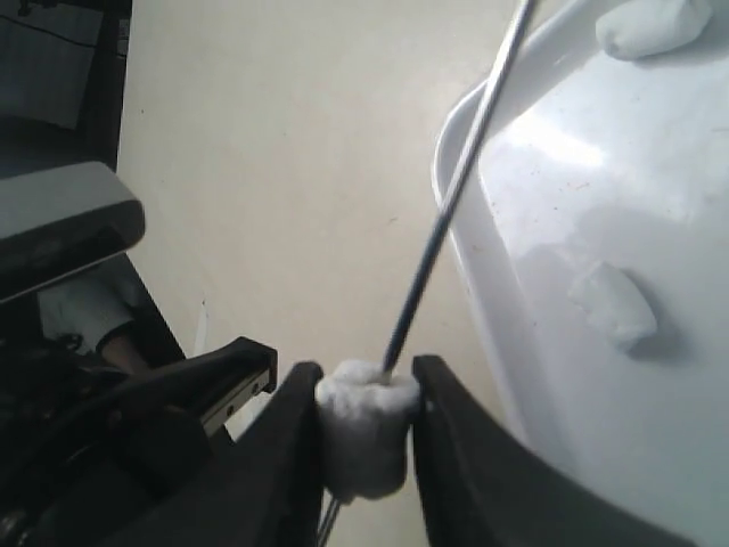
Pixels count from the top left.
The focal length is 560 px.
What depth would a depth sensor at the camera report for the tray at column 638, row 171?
I'd say 17.5 cm.
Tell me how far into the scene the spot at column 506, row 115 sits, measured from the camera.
I'd estimate 21.8 cm.
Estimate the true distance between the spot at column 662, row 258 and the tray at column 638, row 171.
Roughly 2.8 cm in a straight line.
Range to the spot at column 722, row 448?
It's about 15.5 cm away.
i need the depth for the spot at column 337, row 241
31.5 cm, roughly.
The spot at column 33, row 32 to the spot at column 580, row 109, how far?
Around 124.2 cm.
